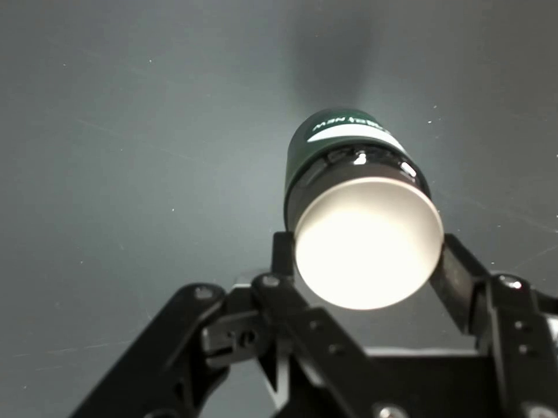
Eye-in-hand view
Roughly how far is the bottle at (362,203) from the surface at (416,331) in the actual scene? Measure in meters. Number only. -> 0.343
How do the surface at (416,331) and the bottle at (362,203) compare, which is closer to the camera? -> bottle at (362,203)
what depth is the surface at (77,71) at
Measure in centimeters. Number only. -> 35.4
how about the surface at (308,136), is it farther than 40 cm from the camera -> no
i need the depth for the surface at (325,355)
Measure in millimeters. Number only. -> 86
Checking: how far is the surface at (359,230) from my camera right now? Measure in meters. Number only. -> 0.154
